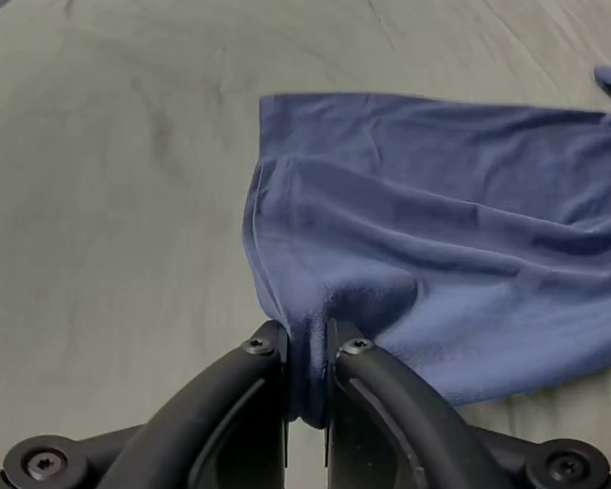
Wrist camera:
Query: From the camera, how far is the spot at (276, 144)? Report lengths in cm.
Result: about 27.4 cm
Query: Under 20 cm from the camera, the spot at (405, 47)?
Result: no
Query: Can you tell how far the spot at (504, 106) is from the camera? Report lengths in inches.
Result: about 11.5 in
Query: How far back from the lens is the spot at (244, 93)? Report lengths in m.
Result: about 0.312 m
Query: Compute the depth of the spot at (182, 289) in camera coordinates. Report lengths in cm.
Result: about 22.2 cm
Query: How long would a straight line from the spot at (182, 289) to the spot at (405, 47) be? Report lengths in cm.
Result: about 35.4 cm
